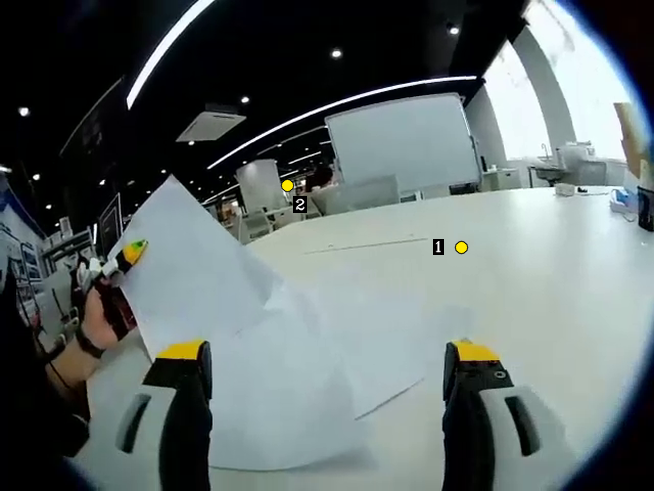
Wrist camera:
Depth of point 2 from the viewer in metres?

It's about 5.642 meters away.

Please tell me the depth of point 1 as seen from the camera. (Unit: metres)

It's roughly 0.321 meters from the lens.

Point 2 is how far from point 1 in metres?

Roughly 5.747 meters in a straight line.

